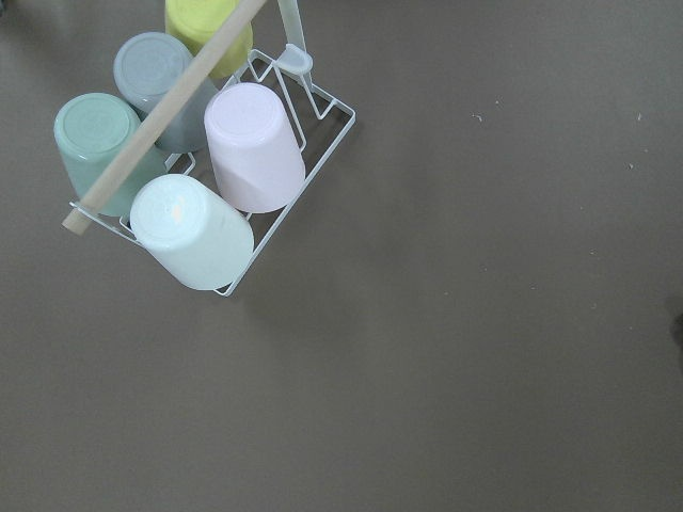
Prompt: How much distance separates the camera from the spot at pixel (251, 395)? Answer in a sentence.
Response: The depth is 46.7 centimeters.

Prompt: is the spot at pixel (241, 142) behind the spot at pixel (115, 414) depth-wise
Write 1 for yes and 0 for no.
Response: 0

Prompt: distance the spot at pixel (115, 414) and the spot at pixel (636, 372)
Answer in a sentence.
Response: It's about 49.0 centimeters.

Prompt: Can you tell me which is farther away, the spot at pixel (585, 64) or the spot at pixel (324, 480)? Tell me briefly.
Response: The spot at pixel (585, 64).

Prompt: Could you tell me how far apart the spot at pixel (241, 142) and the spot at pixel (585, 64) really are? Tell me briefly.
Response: Best guess: 38.8 centimeters.

